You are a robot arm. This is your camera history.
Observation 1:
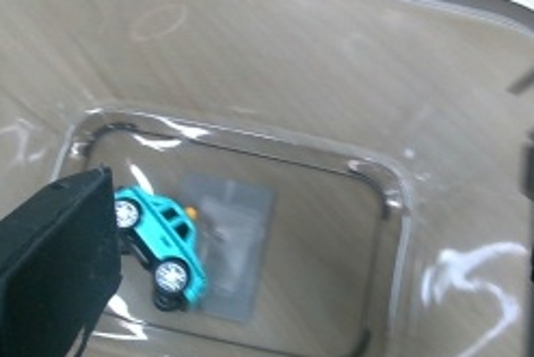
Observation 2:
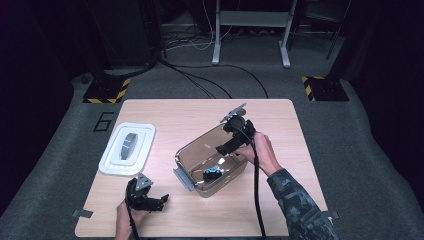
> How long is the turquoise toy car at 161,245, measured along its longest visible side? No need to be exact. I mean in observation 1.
Approx. 0.06 m.
